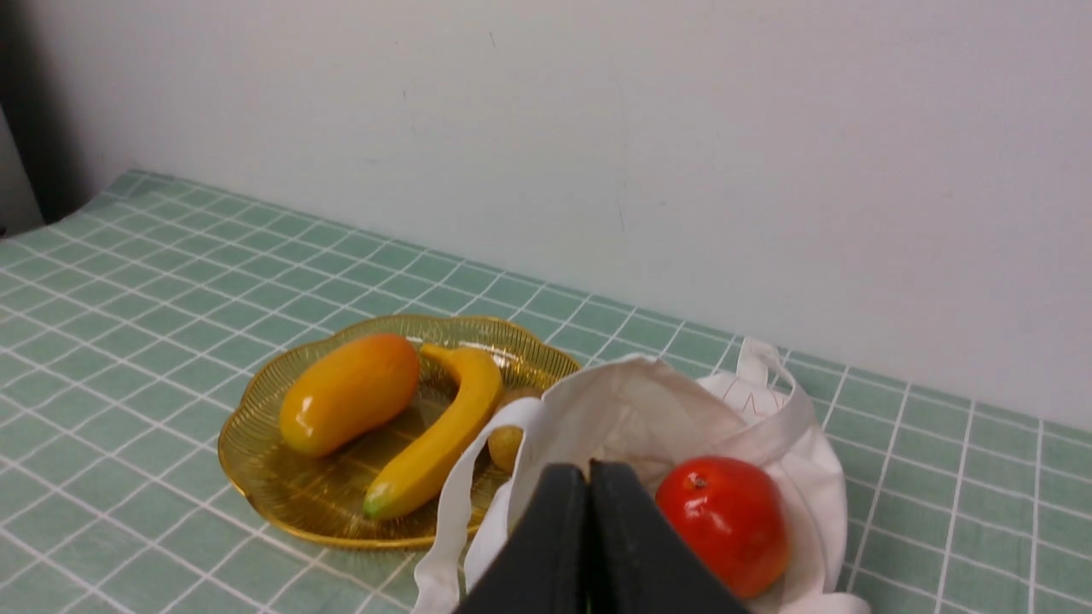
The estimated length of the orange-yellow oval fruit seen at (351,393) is four inches.
